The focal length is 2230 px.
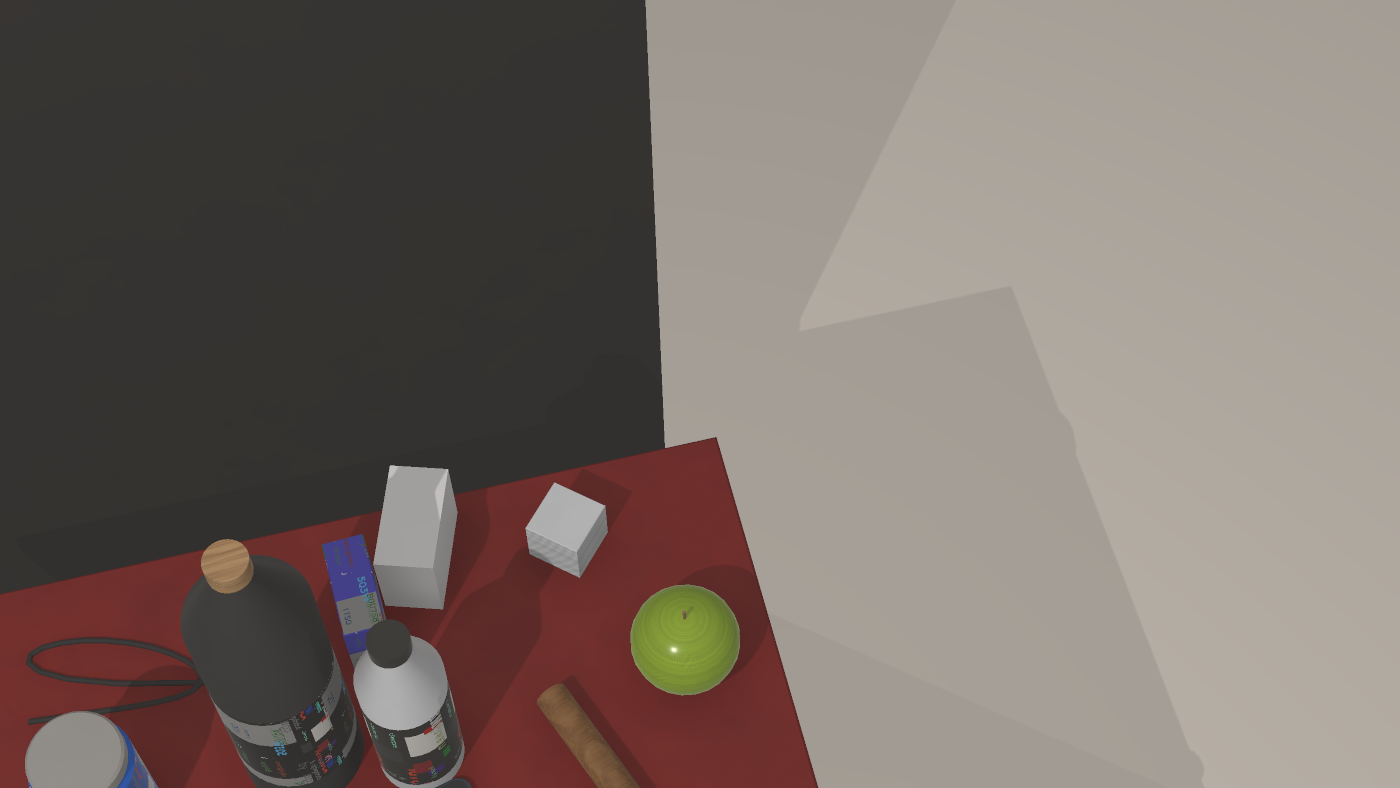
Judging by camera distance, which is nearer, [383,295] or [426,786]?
[426,786]

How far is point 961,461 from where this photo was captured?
8.810ft

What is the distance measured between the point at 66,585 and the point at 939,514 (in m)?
1.202

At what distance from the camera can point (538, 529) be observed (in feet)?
5.581

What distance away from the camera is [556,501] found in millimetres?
1713

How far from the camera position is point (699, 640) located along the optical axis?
1.623m

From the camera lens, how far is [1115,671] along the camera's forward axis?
254.2 cm

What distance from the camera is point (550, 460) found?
7.535 feet

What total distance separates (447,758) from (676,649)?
0.183m

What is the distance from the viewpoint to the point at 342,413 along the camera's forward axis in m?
2.125

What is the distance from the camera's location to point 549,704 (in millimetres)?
1650

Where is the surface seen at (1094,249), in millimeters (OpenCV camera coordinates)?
(502, -184, 2843)

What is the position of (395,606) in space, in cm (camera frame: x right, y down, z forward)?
(-23.4, 16.4, 171.8)

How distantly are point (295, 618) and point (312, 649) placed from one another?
0.035 meters

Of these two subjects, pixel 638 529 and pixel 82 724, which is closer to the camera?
pixel 82 724

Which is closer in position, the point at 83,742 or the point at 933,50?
the point at 83,742

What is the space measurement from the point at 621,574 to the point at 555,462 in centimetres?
58.3
